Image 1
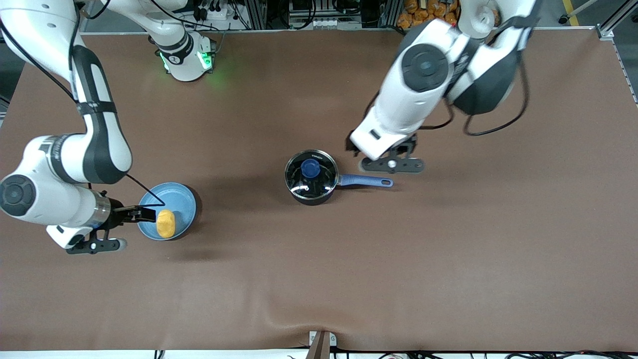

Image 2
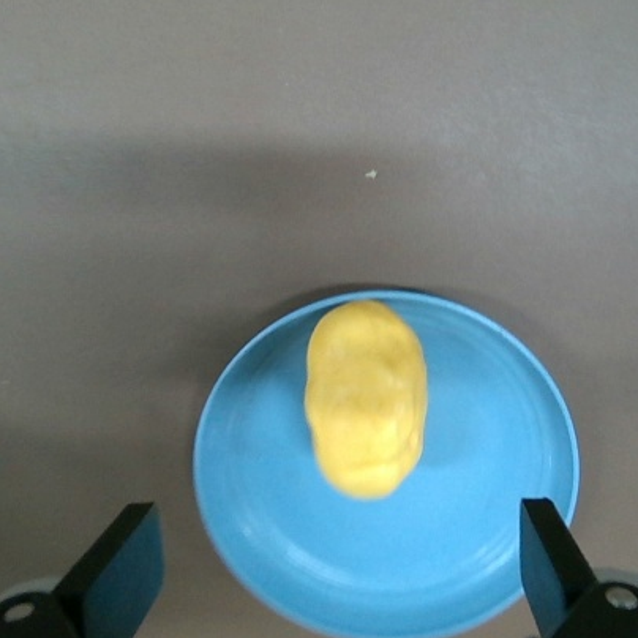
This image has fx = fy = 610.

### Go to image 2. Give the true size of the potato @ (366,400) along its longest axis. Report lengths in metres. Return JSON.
{"value_m": 0.091}

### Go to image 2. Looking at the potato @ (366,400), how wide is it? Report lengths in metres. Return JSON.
{"value_m": 0.055}

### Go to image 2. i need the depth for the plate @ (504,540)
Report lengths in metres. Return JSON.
{"value_m": 0.332}

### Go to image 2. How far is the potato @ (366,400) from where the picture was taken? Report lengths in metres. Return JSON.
{"value_m": 0.266}

